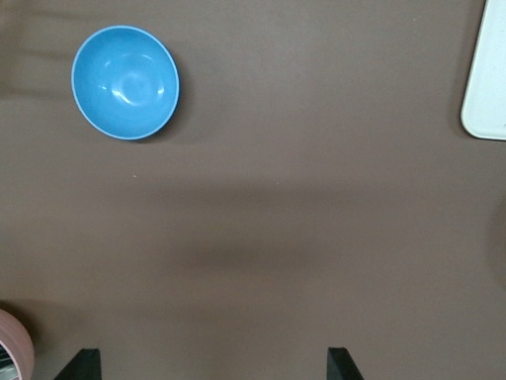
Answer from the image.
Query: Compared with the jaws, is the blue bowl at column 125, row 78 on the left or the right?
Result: Left.
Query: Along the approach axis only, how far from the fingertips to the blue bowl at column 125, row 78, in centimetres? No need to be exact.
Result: About 36 centimetres.
